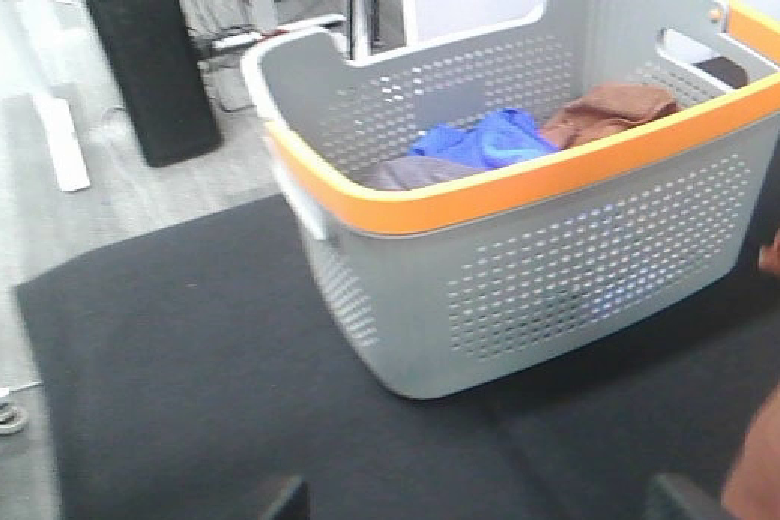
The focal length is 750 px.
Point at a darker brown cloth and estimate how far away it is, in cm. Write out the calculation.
Pixel: (612, 108)
Endpoints: (540, 132), (665, 89)
Span in the image = sqrt((665 - 540)^2 + (132 - 89)^2) = 132 px
Actual span ≈ 10.4 cm
Distance = focal length * actual span / span in the image = 750 * 10.4 / 132 = 59.1 cm
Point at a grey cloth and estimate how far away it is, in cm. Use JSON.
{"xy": [415, 172], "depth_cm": 57.6}
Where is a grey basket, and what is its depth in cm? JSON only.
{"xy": [448, 308], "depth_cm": 45.8}
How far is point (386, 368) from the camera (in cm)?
49.9
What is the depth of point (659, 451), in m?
0.501
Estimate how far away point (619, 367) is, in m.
0.550
